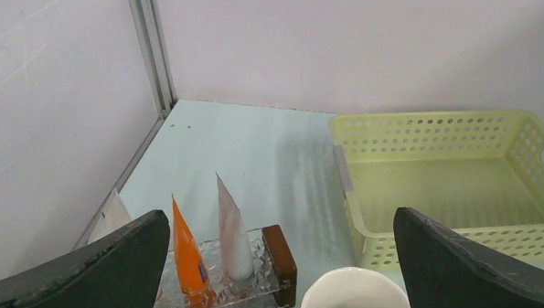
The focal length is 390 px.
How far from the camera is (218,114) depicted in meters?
0.70

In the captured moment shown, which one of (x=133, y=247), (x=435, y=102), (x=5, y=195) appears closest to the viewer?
(x=133, y=247)

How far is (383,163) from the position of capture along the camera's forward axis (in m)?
0.59

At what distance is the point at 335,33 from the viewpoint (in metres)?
0.62

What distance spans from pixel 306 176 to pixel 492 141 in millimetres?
286

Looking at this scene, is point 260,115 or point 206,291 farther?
point 260,115

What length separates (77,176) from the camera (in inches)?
21.40

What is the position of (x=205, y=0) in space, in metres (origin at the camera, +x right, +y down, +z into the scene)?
(-0.104, -0.241, 0.629)

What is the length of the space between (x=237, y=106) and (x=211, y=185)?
0.20 m

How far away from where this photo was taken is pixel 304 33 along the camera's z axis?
630 millimetres

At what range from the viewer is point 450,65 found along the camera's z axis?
61.6 cm

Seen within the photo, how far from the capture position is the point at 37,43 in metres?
0.46

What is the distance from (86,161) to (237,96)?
0.28 m

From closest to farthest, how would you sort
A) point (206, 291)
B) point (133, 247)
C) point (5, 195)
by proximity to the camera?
point (133, 247) < point (206, 291) < point (5, 195)

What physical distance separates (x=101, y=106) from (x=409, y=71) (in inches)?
18.85

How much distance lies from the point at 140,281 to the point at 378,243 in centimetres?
32.5

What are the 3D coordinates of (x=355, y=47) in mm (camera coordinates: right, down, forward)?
(133, -170, 628)

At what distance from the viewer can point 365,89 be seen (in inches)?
26.38

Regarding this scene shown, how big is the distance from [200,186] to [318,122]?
23.5 centimetres

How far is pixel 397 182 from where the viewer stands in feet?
1.84

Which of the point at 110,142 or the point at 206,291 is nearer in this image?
the point at 206,291

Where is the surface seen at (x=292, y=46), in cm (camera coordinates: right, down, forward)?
(3.3, -17.5, 64.7)

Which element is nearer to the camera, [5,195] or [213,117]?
[5,195]
